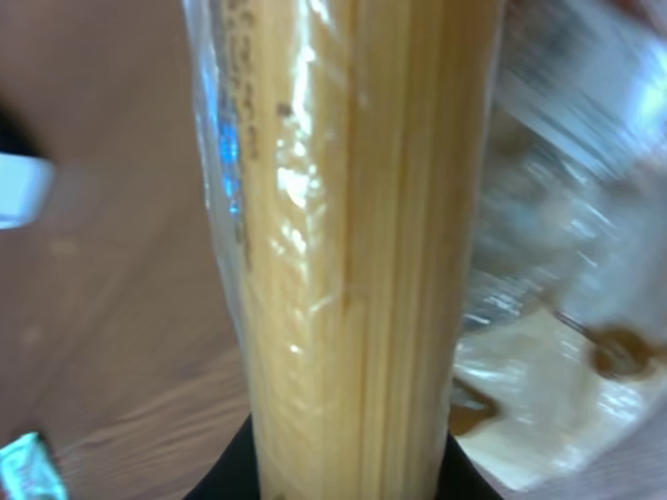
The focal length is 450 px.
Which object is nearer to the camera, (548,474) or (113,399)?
(548,474)

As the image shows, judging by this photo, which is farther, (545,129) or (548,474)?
(548,474)

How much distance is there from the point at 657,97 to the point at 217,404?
1.131 feet

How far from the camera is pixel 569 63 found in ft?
0.67

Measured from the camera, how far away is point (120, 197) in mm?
369

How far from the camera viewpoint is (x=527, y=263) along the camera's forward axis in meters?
0.22

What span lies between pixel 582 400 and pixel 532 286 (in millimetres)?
64

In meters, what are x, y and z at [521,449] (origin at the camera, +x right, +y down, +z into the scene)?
(0.102, 0.108, 0.240)

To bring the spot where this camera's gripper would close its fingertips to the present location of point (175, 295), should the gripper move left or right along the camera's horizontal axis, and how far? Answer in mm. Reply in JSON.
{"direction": "left", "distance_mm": 126}

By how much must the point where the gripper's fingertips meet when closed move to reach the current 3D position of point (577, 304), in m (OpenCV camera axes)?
(0.117, -0.008, 0.122)

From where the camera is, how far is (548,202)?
0.22 m

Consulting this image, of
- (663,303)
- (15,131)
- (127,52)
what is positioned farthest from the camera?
(15,131)

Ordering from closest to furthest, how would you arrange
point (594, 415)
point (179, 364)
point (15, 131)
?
1. point (594, 415)
2. point (179, 364)
3. point (15, 131)

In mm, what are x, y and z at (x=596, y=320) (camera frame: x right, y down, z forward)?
(128, 34, 214)

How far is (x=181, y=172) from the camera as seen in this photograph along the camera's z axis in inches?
13.07

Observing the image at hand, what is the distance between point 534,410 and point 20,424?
0.56 m

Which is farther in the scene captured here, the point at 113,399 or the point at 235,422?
the point at 113,399

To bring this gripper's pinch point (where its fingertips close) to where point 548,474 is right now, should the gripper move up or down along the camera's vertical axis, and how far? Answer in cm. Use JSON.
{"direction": "down", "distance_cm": 8.7}

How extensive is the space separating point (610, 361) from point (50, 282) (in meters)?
0.47

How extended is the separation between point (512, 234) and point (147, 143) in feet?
0.88

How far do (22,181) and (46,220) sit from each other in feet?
0.13

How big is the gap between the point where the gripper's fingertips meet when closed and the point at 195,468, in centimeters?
35.2

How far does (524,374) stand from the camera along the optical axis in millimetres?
229

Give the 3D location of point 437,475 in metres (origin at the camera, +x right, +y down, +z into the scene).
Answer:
(0.014, 0.030, 0.059)

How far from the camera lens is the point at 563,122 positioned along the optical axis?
208mm

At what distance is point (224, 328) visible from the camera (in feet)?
1.12

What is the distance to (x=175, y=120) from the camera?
325mm
